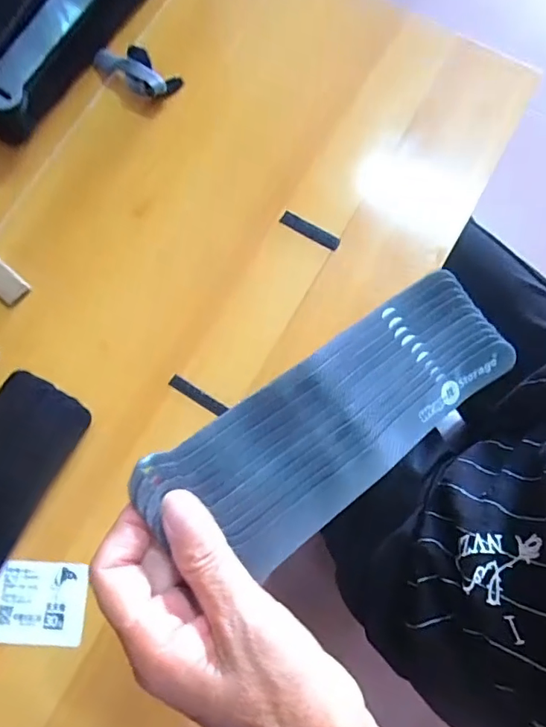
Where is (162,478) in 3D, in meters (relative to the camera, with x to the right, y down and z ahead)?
(-0.047, 0.050, 0.212)

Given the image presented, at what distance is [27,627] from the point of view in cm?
31.4

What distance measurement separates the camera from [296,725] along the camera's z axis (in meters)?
0.165

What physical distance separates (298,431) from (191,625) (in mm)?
94

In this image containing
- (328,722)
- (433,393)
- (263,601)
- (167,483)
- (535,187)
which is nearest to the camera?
(328,722)

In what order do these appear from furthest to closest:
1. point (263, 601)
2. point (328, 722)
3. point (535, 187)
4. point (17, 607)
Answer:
1. point (535, 187)
2. point (17, 607)
3. point (263, 601)
4. point (328, 722)

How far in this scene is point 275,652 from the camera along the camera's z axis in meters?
0.174

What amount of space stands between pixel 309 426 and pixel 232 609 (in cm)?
8.8

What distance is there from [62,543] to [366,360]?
239 mm

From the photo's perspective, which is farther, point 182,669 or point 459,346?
point 459,346

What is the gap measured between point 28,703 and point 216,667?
0.209 meters

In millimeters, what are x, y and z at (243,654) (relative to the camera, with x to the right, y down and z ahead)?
(-10, 104, 173)

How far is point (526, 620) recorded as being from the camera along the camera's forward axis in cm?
26.2

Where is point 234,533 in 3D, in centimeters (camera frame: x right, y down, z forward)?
(-1.7, 7.5, 21.5)

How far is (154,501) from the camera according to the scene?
0.208 m

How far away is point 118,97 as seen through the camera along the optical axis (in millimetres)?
407

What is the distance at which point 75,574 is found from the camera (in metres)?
0.321

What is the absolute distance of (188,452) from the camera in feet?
0.720

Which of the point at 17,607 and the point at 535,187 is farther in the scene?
the point at 535,187

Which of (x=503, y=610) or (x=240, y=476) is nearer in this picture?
(x=240, y=476)

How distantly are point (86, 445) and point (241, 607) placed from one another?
22.6cm

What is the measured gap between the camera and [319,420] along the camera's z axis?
0.776ft

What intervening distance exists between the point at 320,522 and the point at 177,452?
74 millimetres
